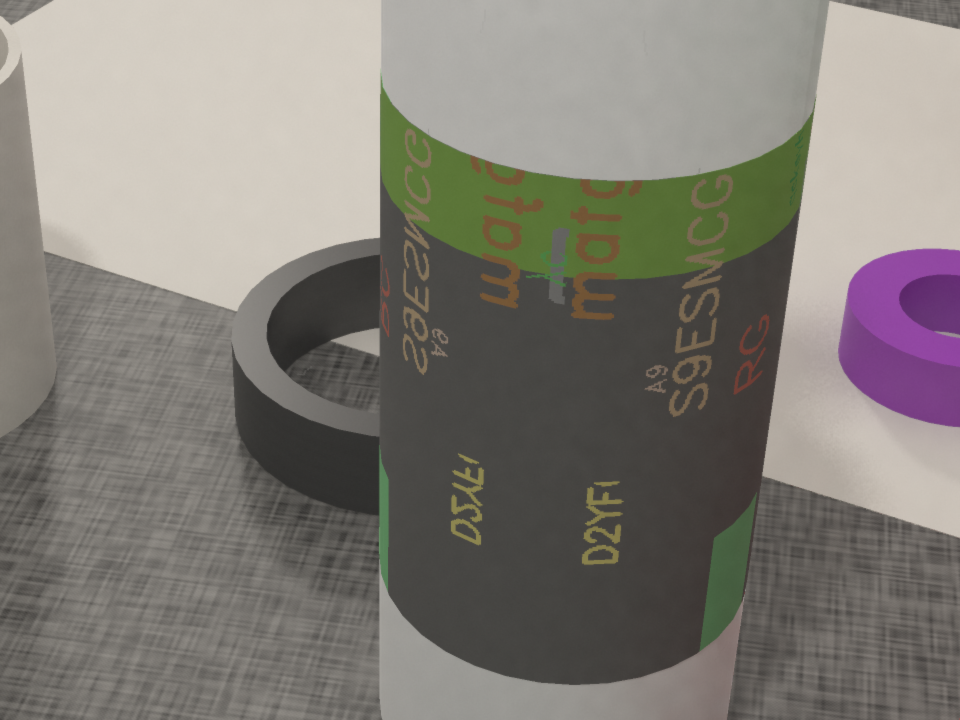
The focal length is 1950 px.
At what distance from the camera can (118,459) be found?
49.1 cm

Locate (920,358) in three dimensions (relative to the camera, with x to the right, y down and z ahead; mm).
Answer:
(114, 0, 505)

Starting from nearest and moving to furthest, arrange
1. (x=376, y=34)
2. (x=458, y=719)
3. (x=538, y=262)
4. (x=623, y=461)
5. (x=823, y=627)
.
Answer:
1. (x=538, y=262)
2. (x=623, y=461)
3. (x=458, y=719)
4. (x=823, y=627)
5. (x=376, y=34)

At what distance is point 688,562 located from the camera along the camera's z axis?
36.3 cm

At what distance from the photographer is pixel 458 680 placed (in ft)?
1.249

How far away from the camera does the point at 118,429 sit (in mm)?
501

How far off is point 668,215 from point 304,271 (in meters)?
0.220

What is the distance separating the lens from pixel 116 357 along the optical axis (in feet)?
1.733

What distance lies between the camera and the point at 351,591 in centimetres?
45.3

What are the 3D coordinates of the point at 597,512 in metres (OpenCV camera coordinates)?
(0.021, 0.027, 0.349)

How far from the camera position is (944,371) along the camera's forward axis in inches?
19.86

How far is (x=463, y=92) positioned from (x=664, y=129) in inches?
1.28

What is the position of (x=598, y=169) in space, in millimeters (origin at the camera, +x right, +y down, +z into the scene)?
(19, -30, 309)

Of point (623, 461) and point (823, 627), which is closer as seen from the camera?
point (623, 461)

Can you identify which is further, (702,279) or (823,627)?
(823,627)

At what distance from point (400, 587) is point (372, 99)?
30.5cm

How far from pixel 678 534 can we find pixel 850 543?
12.8cm

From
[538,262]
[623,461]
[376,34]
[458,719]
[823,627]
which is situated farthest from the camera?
[376,34]

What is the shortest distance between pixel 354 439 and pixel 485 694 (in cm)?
10.2

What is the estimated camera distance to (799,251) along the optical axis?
585mm

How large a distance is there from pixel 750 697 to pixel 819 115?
0.934ft

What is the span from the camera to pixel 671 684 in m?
0.380
